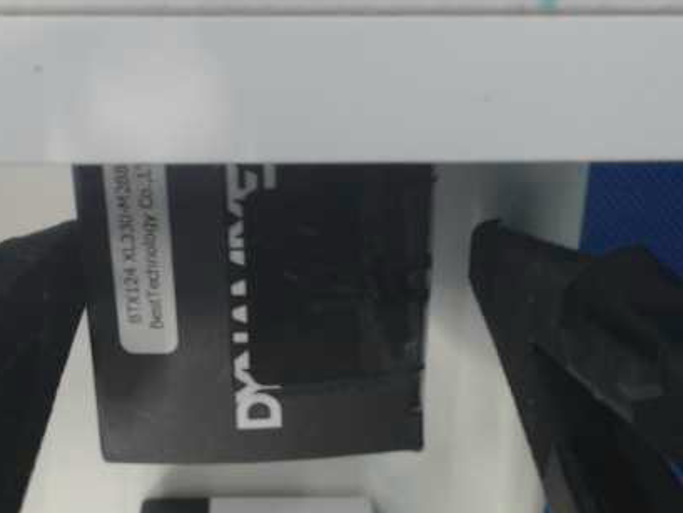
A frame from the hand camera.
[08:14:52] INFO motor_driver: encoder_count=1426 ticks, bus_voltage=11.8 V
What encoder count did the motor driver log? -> The motor driver logged an encoder count of 1426 ticks.
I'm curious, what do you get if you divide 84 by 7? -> 12
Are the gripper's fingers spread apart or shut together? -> Open, spread apart
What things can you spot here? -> I can see a black box with a label, two dark gripper fingers, a pale bar, some blue textured material and part of a black and white object.
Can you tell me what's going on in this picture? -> A black box with white lettering and a pale label sits on a white surface between two dark gripper fingers, with a pale bar across the top of the view.
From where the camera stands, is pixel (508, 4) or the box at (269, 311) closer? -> Pixel (508, 4) is in front.
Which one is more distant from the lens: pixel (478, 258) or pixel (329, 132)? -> Probably pixel (478, 258).
